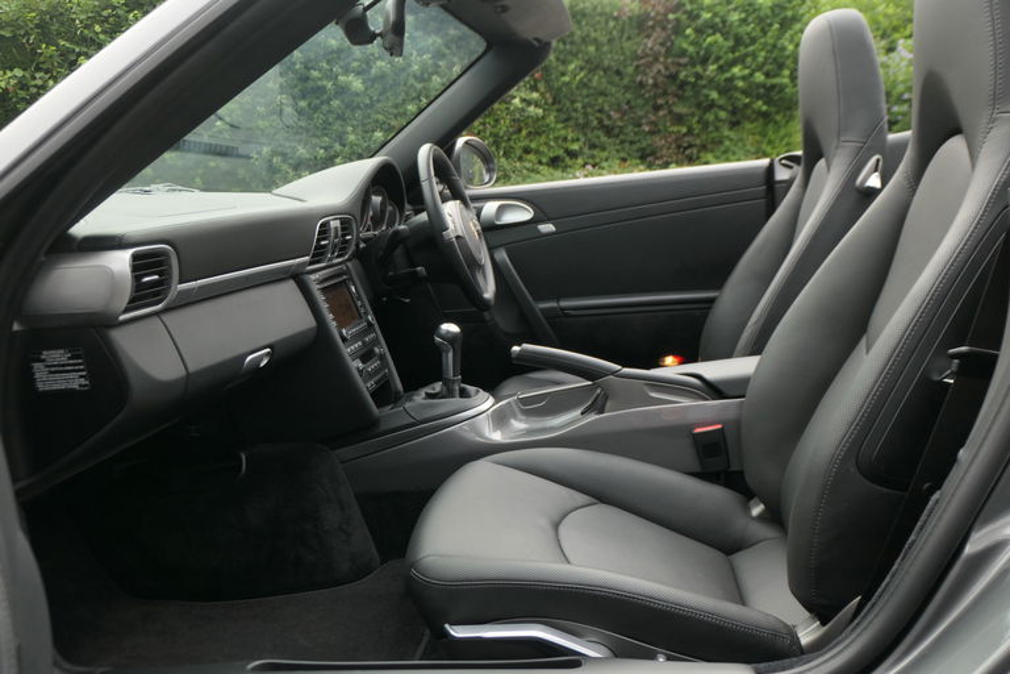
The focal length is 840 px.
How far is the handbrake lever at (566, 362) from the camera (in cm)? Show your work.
Edge pixels: (510, 348), (617, 372)
Physical span: about 19.3 cm
Span in pixels = sqrt((617 - 510)^2 + (372 - 348)^2) = 110 px
Depth = focal length * physical span / span in pixels = 840 * 19.3 / 110 = 147.4 cm
